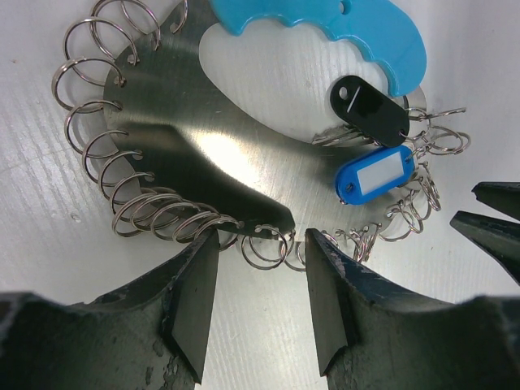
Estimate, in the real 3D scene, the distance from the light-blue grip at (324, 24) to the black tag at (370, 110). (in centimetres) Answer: approximately 4.7 centimetres
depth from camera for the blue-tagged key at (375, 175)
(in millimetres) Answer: approximately 169 millimetres
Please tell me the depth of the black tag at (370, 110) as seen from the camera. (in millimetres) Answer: approximately 160 millimetres
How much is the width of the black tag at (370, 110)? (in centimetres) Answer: approximately 2.2 centimetres
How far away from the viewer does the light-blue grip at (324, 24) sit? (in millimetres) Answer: approximately 139 millimetres
